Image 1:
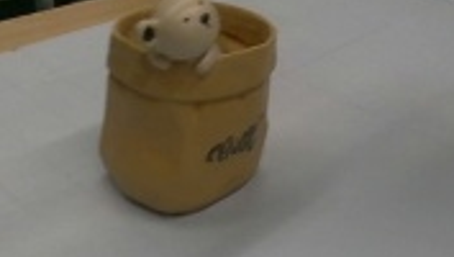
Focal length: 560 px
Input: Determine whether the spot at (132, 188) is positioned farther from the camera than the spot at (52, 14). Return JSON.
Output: {"value": false}
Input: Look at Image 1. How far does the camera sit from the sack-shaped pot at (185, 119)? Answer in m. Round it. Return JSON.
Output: {"value_m": 0.23}
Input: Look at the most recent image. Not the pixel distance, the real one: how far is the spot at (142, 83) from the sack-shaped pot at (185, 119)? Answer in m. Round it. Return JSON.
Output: {"value_m": 0.02}
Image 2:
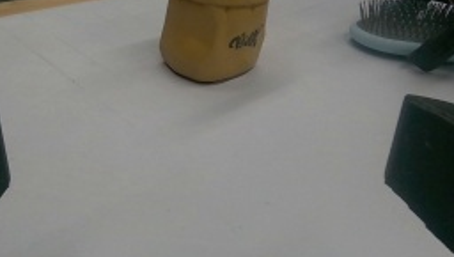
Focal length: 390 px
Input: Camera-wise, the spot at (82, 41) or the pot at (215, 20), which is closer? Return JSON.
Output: {"value": "pot at (215, 20)"}
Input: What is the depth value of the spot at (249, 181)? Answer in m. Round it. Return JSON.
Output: {"value_m": 0.21}
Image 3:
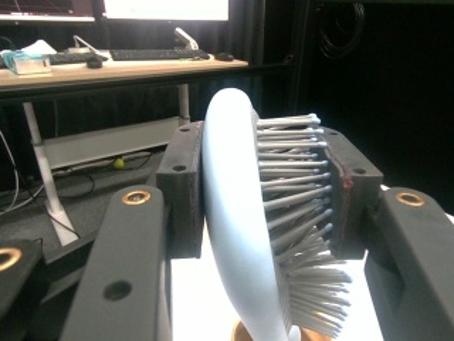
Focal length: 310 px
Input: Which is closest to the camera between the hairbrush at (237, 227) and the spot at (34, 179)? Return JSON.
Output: {"value": "hairbrush at (237, 227)"}
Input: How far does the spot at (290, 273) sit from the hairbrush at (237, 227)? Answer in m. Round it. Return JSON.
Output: {"value_m": 0.03}
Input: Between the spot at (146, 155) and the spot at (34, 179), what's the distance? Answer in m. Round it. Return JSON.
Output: {"value_m": 0.70}
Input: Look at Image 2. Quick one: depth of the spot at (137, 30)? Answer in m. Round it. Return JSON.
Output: {"value_m": 0.36}
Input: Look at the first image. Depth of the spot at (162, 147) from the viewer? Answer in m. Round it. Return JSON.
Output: {"value_m": 0.24}
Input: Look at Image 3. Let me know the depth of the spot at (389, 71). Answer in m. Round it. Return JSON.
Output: {"value_m": 1.19}
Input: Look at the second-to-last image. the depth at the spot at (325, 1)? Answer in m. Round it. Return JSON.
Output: {"value_m": 0.52}
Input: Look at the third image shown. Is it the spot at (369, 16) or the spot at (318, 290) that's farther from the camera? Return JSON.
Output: {"value": "spot at (369, 16)"}
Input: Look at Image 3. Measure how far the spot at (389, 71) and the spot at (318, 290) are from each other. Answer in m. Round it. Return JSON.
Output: {"value_m": 1.32}
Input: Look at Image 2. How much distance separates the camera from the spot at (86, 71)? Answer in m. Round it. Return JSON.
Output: {"value_m": 0.29}
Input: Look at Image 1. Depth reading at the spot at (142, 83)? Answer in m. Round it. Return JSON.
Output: {"value_m": 0.23}
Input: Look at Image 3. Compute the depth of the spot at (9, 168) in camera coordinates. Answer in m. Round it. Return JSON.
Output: {"value_m": 1.41}
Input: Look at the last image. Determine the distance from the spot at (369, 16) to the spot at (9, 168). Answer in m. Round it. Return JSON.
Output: {"value_m": 1.68}
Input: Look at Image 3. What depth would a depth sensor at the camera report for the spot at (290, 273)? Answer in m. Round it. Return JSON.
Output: {"value_m": 0.10}
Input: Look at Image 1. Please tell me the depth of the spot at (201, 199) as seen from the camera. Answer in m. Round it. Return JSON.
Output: {"value_m": 0.26}
